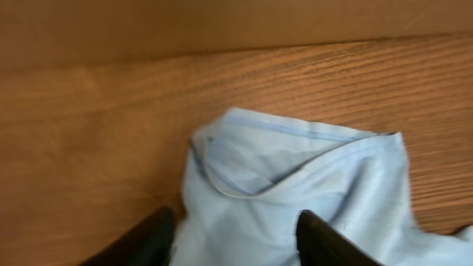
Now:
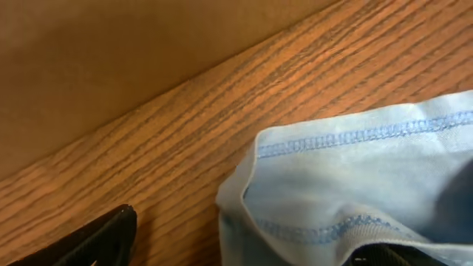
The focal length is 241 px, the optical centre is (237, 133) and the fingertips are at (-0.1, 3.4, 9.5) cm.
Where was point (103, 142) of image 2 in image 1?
[134, 71]
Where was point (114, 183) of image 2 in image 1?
[136, 98]
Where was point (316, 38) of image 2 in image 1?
[282, 62]
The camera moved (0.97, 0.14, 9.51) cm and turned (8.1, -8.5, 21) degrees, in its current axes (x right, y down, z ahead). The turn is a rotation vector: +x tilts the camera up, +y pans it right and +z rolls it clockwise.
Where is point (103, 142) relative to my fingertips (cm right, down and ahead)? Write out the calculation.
Match in image 1: (134, 71)
Lens distortion: small
Without the rotation = (134, 71) rotated by (-8.1, 8.5, -21) degrees = (166, 140)
Parallax in x = 166 - 103 = 63 px
Pixels from centre = 166 - 237 = -71 px
Depth = (focal length × move right - pixels from centre × move ahead) / parallax = (241 × 0.97 - (-71) × 9.51) / 63 = (233.77 - (-675.21)) / 63 = 908.98 / 63 = 14.4 cm
Right of the camera = (x - centre x) × depth / focal length = (103 - 237) × 14.4 / 241 = -8.0 cm
Down from the camera = (y - centre y) × depth / focal length = (142 - 133) × 14.4 / 241 = 0.5 cm
From the fingertips = (right, down, depth) - fingertips = (-8.0, 0.5, 14.4) - (-0.1, 3.4, 9.5) = (-7.9, -2.9, 4.9) cm
Would closing now pinch that exact spot? no
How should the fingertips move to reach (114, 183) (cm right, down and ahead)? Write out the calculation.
Match in image 1: (136, 98)
Lens distortion: small
Without the rotation = (136, 98) rotated by (-8.1, 8.5, -21) degrees = (176, 163)
Parallax in x = 176 - 114 = 62 px
Pixels from centre = 176 - 237 = -61 px
Depth = (focal length × move right - pixels from centre × move ahead) / parallax = (241 × 0.97 - (-61) × 9.51) / 62 = (233.77 - (-580.11)) / 62 = 813.88 / 62 = 13.1 cm
Right of the camera = (x - centre x) × depth / focal length = (114 - 237) × 13.1 / 241 = -6.7 cm
Down from the camera = (y - centre y) × depth / focal length = (183 - 133) × 13.1 / 241 = 2.7 cm
From the fingertips = (right, down, depth) - fingertips = (-6.7, 2.7, 13.1) - (-0.1, 3.4, 9.5) = (-6.6, -0.7, 3.6) cm
Would closing now pinch that exact spot? no
